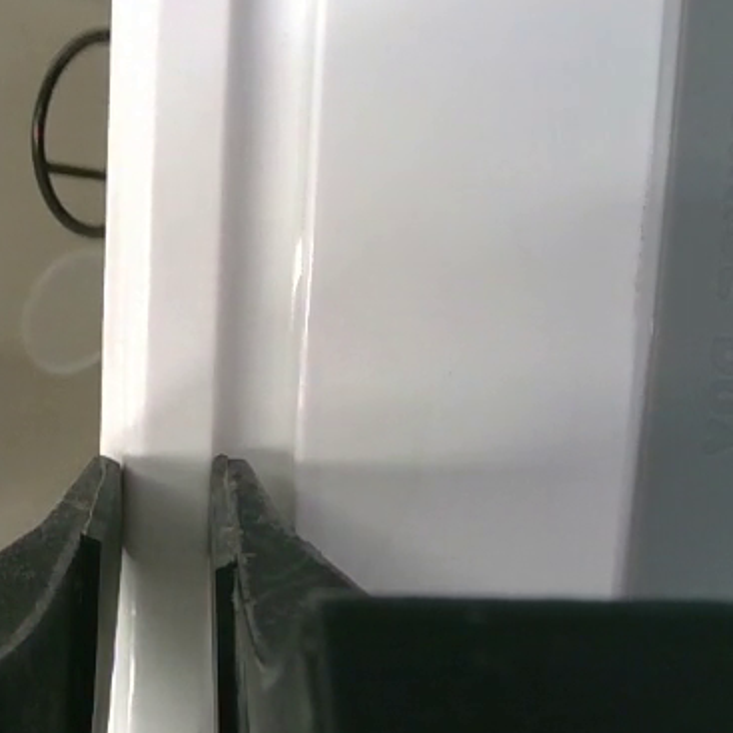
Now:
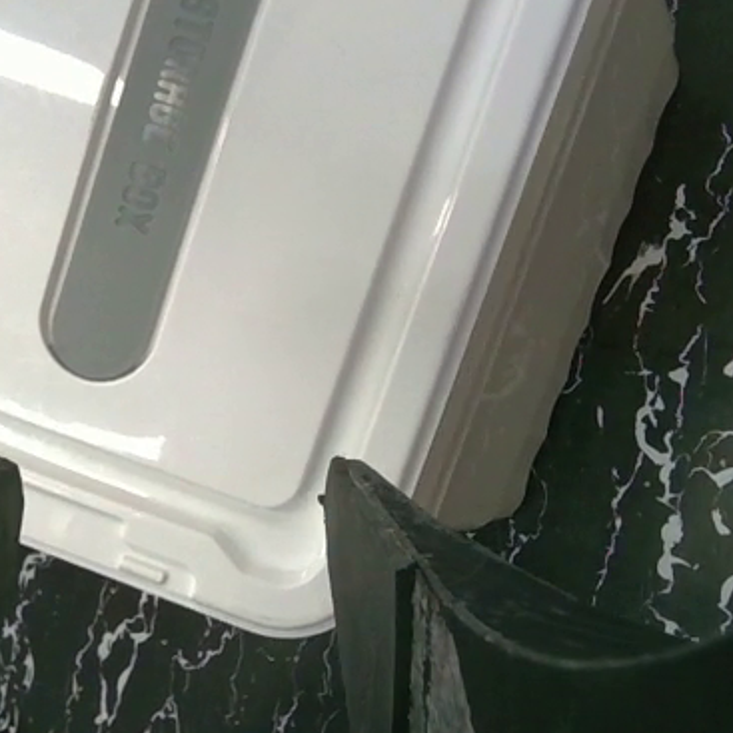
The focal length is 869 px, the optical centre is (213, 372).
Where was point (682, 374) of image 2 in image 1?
hidden
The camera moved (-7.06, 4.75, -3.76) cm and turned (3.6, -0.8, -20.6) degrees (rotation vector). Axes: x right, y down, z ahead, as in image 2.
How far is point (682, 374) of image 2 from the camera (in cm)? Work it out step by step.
Match in image 1: hidden, so can't triangulate
Depth ≈ 39.3 cm
